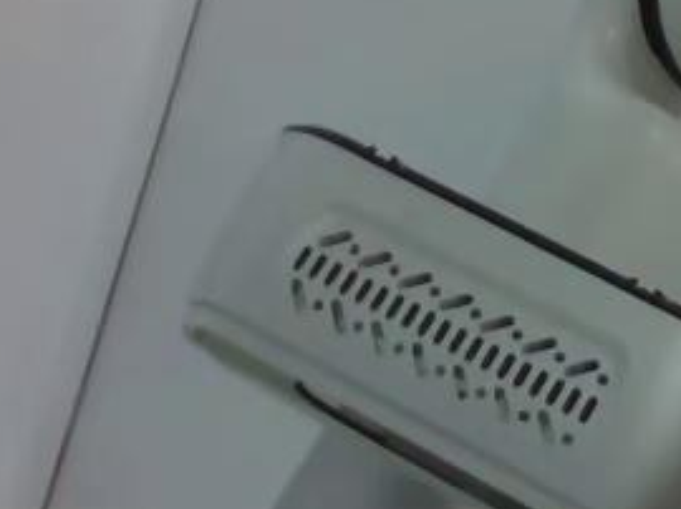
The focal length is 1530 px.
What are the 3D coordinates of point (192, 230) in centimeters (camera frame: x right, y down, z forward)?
(-9.3, -1.5, 99.8)

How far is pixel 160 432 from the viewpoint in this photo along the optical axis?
3.238 ft

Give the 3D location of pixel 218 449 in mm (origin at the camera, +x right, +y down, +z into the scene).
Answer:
(-77, 123, 976)

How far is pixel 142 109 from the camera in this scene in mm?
984

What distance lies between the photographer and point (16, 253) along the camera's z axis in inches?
35.09

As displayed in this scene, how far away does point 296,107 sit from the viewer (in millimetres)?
986

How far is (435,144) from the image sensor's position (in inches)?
37.76

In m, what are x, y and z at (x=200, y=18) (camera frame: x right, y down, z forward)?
(-0.088, -0.150, 1.010)

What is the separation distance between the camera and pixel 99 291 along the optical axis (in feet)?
3.262

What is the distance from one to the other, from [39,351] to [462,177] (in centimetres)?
27.6

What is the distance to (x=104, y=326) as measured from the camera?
100.6 centimetres

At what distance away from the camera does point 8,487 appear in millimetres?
955

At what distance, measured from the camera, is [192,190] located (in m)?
1.000
